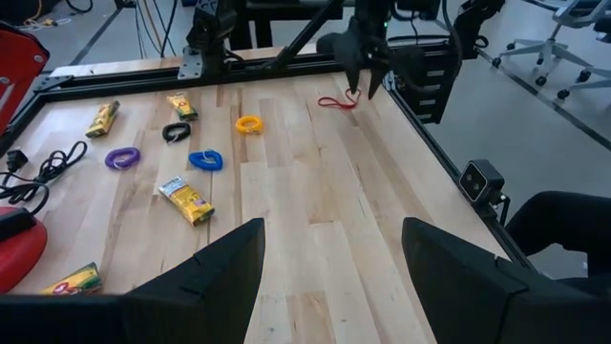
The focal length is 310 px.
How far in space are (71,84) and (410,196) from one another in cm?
75.1

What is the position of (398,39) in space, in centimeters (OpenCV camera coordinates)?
(24.0, -36.0, 81.9)

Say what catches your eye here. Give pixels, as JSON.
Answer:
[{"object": "band", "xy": [336, 102]}]

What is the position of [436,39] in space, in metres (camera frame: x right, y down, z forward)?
(0.335, -0.353, 0.800)

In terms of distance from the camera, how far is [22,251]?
14.30 inches

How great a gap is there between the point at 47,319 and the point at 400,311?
342 mm

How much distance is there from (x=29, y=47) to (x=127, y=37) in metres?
3.71

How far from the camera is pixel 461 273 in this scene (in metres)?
0.07

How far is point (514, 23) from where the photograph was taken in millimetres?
3120

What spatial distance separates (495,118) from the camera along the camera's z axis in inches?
80.25

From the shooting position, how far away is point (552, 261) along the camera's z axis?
1238 millimetres

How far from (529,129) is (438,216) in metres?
1.99

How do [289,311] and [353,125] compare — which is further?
[353,125]

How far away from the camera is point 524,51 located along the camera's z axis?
2598mm

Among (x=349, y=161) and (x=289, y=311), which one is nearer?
(x=289, y=311)

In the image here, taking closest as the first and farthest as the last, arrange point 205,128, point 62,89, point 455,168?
point 455,168
point 205,128
point 62,89

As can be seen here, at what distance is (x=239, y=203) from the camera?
1.441 ft

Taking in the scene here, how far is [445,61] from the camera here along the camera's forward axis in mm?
751
